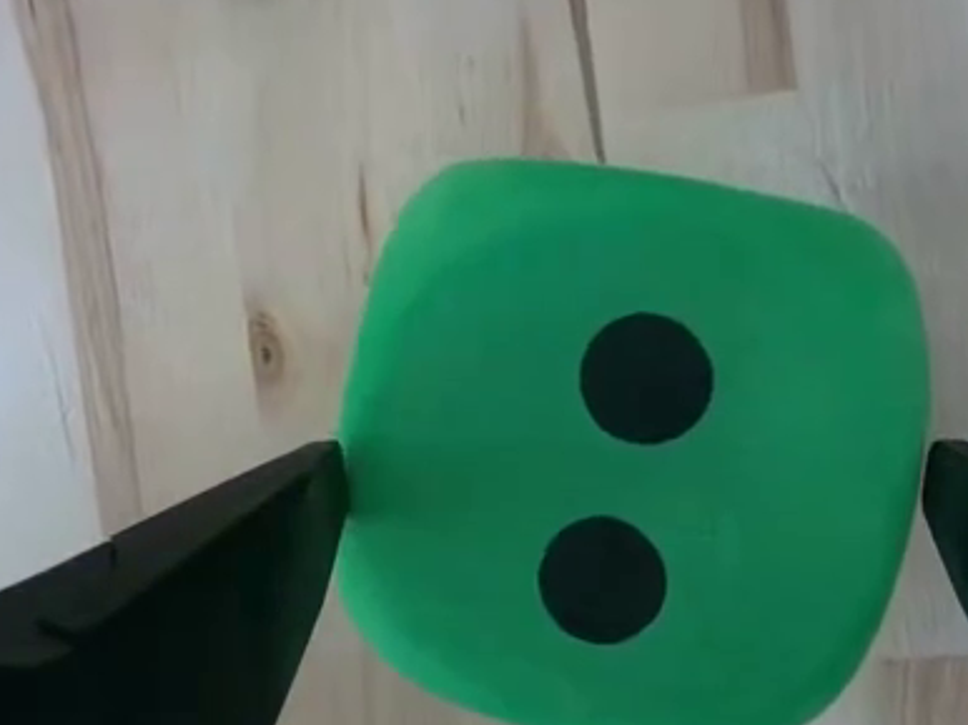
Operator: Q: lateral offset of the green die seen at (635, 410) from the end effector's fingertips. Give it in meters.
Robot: left 0.001
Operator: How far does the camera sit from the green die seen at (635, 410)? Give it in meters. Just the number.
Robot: 0.106
